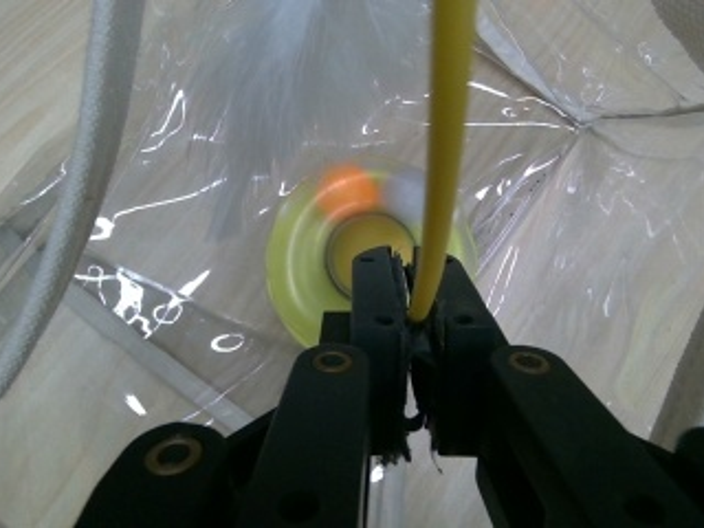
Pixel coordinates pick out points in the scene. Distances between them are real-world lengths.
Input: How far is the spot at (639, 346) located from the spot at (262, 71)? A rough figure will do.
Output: 25 cm
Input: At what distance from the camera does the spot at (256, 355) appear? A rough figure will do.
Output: It's 24 cm away.
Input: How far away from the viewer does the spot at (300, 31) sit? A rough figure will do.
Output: Around 25 cm.
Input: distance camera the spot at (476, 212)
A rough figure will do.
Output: Its depth is about 26 cm.
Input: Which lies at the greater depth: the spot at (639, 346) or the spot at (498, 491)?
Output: Probably the spot at (639, 346).
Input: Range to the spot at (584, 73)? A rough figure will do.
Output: The spot at (584, 73) sits about 27 cm away.
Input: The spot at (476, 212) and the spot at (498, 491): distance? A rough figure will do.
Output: It comes to 20 cm.
